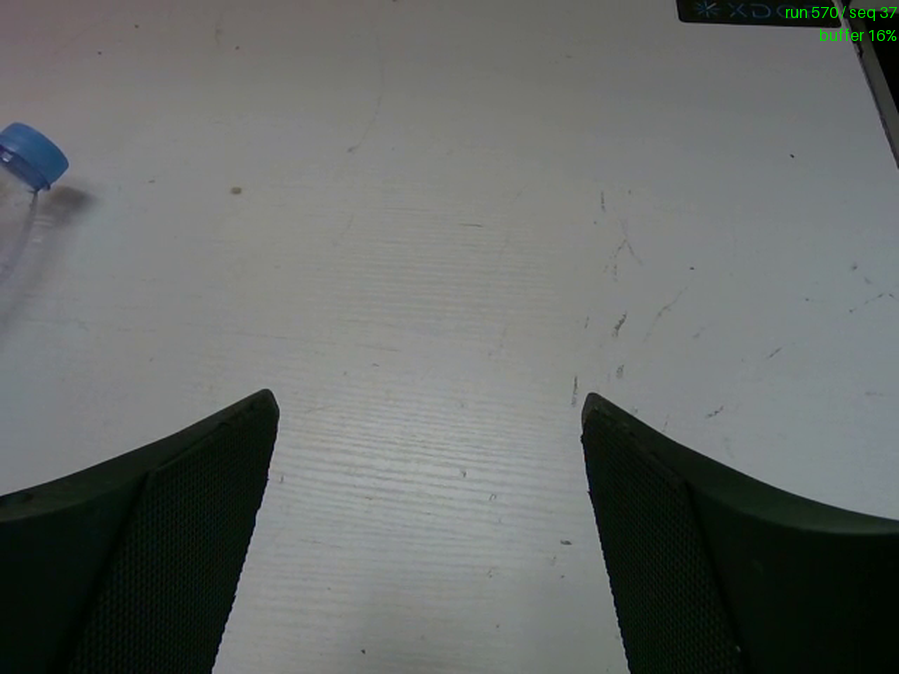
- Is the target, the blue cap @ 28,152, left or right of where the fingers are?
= left
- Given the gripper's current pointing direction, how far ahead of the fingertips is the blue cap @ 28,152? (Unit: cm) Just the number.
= 18.1
